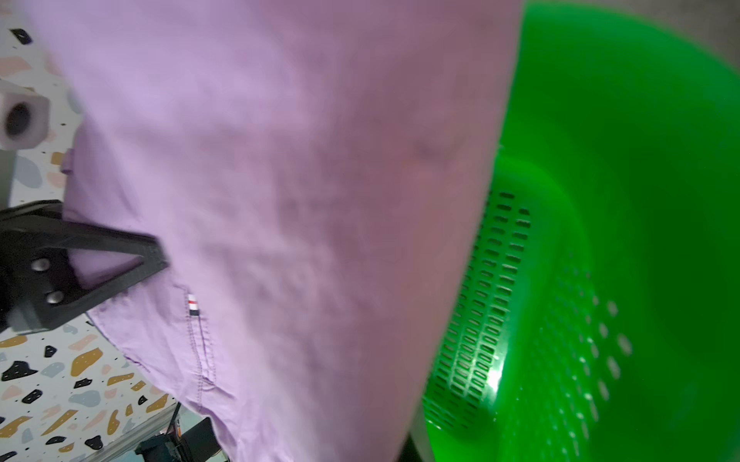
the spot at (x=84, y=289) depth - 5.9 inches
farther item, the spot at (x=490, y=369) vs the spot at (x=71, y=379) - The spot at (x=71, y=379)
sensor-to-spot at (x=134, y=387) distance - 26.9 inches
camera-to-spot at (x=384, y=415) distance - 2.7 inches
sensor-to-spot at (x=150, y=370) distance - 7.4 inches
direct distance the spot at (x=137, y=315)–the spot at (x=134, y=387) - 30.0 inches
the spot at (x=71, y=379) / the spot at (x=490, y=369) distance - 34.1 inches
